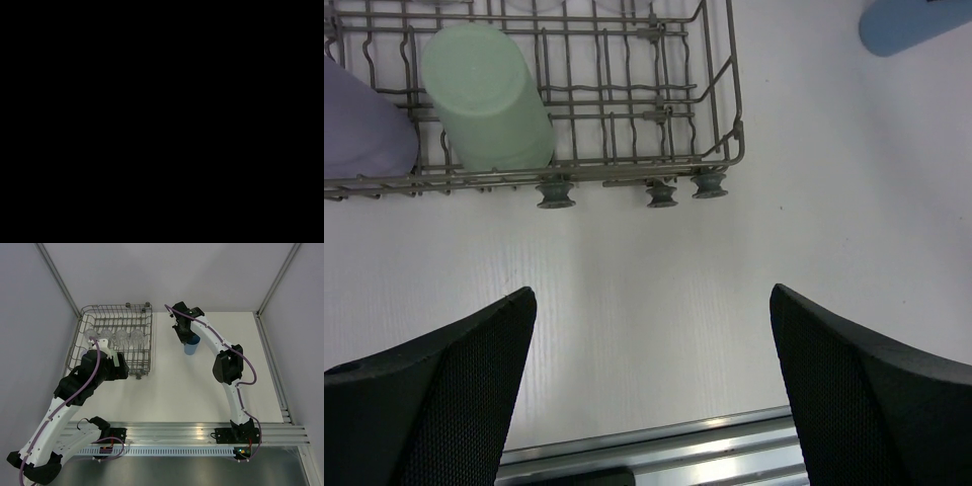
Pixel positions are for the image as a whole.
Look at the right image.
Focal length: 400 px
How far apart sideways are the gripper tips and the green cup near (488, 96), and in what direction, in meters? Left 0.097 m
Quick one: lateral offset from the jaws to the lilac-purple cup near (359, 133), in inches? Left 7.8 in
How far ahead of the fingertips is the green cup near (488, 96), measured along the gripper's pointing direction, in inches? 5.4 in
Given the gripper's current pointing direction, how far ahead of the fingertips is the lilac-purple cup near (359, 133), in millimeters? 147 mm
